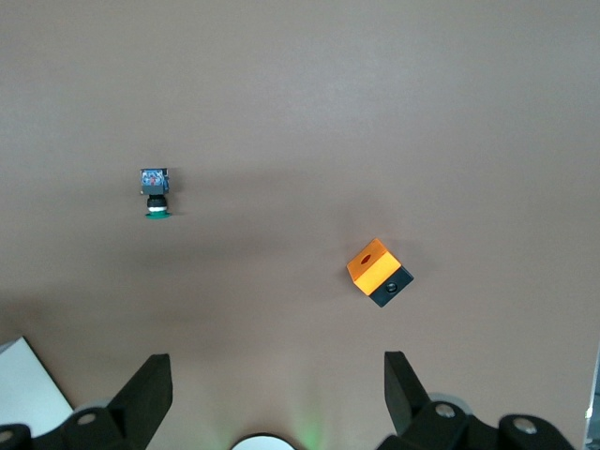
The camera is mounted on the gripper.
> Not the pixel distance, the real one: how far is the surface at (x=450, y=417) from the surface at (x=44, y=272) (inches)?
approximately 27.8 inches
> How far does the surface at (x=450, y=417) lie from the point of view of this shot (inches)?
approximately 3.9 inches
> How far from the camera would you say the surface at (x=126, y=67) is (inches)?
approximately 21.1 inches
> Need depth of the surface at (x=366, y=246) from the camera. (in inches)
approximately 24.5 inches
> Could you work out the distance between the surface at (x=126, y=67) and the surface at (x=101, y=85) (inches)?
approximately 1.8 inches
